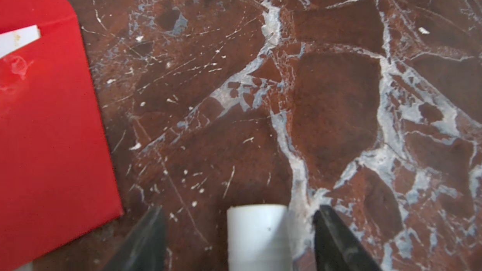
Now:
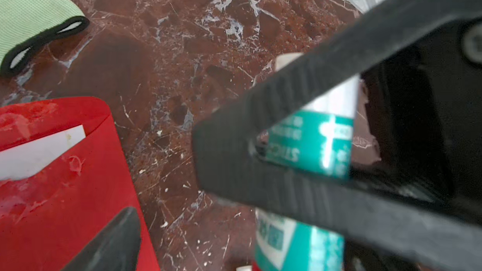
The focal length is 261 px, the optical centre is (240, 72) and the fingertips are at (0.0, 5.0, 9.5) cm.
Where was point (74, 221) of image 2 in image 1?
[5, 131]
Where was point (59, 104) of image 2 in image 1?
out of view
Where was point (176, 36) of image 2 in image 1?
out of view
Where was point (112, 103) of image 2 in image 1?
[82, 8]
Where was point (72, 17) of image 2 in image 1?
out of view
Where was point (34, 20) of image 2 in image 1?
out of view
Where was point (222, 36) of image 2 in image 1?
out of view
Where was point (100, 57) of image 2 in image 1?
out of view
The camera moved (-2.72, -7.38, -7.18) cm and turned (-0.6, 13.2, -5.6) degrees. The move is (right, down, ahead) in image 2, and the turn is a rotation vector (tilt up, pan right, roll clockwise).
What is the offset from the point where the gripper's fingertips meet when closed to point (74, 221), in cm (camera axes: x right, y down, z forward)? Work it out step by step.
In image 1: (5, 131)
Lens distortion: small
Corrected for the turn = (5, 131) rotated by (0.6, -13.2, 5.6) degrees = (-141, 112)
Shift in x = -141 - 74 = -215 px
Pixels from centre = -141 - 240 = -381 px
Depth = (focal length * move right - pixels from centre * move ahead) / shift = (261 * (-2.72) - (-381) * (-7.18)) / (-215) = (-709.92 - 2735.58) / (-215) = -3445.5 / (-215) = 16.0 cm
Right of the camera: about -10.2 cm
Down from the camera: about 8.6 cm
From the fingertips = (right, down, depth) - fingertips = (-10.2, 8.6, 16.0) - (0.0, 5.0, 9.5) = (-10.2, 3.6, 6.5) cm
If I closed now, would that point be between the fingertips? no
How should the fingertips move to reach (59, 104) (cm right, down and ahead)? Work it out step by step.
In image 1: out of view, so can't triangulate
Depth: about 17.1 cm
Right of the camera = (x - centre x) * depth / focal length = (59 - 240) * 17.1 / 261 = -11.9 cm
Down from the camera = (y - centre y) * depth / focal length = (104 - 72) * 17.1 / 261 = 2.1 cm
From the fingertips = (right, down, depth) - fingertips = (-11.9, 2.1, 17.1) - (0.0, 5.0, 9.5) = (-11.9, -2.9, 7.6) cm
If I closed now, would that point be between the fingertips? no
